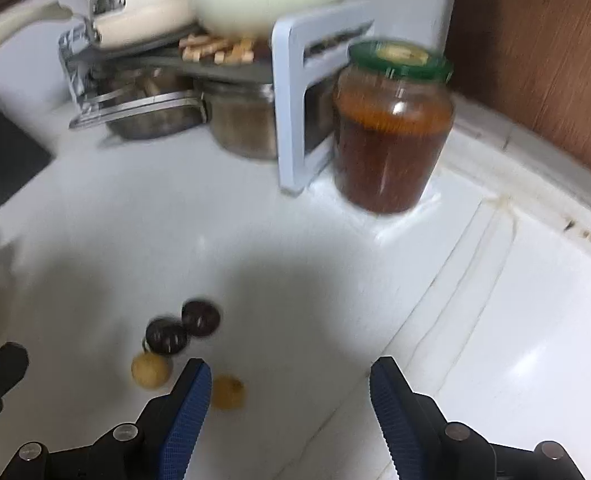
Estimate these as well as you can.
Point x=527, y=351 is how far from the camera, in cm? About 21.9 cm.
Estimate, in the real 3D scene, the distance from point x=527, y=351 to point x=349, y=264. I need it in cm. About 16.6 cm.
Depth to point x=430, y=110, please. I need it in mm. About 229 mm.
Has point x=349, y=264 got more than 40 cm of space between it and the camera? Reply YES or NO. NO.
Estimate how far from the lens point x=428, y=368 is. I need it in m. About 0.216 m.
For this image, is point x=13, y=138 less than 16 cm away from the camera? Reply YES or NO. NO.
